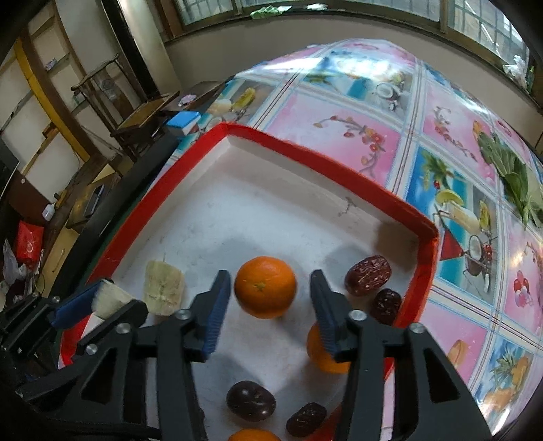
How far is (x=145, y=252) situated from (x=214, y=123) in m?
0.151

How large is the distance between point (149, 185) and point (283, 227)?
0.573 feet

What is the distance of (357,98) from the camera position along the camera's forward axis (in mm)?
180

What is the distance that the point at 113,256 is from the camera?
0.136 metres

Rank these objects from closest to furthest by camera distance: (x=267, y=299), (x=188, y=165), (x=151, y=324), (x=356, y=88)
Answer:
(x=267, y=299) → (x=151, y=324) → (x=188, y=165) → (x=356, y=88)

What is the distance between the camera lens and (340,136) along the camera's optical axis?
173mm

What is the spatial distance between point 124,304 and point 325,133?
208 millimetres

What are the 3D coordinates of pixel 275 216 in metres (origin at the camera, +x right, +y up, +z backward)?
(0.004, 0.005, -0.151)

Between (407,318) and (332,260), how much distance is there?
63 millimetres

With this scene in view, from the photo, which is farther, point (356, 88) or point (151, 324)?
point (356, 88)

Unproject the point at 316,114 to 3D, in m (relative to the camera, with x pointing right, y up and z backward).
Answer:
(0.046, 0.108, -0.184)

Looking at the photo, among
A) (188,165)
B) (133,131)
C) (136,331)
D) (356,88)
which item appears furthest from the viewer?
(133,131)

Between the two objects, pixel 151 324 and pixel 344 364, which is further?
pixel 151 324

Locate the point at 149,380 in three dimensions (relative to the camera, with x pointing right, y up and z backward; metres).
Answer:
(-0.090, -0.118, -0.104)

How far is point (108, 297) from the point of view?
0.090m

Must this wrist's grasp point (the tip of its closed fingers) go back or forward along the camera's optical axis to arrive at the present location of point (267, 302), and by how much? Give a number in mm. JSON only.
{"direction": "back", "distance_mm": 31}

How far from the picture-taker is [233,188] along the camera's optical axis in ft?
0.548

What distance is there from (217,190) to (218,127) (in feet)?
0.184

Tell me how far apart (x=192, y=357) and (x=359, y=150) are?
0.190 metres

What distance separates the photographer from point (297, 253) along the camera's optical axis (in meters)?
0.137

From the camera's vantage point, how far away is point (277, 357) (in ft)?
0.355

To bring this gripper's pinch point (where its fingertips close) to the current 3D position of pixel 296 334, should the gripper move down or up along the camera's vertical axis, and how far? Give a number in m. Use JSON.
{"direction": "down", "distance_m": 0.031}

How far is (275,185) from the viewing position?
0.532 ft

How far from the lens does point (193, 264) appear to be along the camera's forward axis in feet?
0.470

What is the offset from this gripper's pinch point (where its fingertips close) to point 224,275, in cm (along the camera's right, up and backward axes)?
(-2.5, 0.9, 2.2)

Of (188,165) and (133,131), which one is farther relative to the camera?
(133,131)

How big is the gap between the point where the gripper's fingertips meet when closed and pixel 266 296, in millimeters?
31
